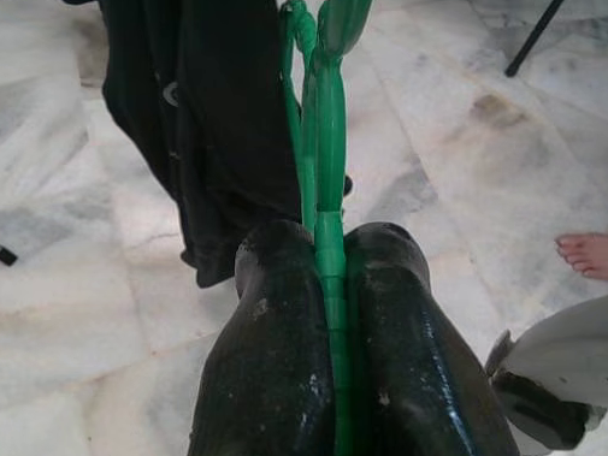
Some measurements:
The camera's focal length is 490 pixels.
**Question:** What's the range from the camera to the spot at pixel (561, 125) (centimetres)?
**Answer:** 104 cm

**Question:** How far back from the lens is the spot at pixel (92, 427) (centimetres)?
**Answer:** 73 cm

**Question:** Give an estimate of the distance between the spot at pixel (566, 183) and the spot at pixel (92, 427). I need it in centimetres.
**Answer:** 95 cm

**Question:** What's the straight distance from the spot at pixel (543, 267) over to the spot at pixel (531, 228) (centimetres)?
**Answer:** 8 cm

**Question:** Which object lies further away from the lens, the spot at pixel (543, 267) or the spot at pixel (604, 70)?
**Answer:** The spot at pixel (604, 70)

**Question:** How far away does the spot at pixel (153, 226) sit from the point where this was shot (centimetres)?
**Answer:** 87 cm

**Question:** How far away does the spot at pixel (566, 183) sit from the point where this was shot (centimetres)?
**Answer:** 97 cm

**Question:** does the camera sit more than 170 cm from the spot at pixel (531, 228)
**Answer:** No

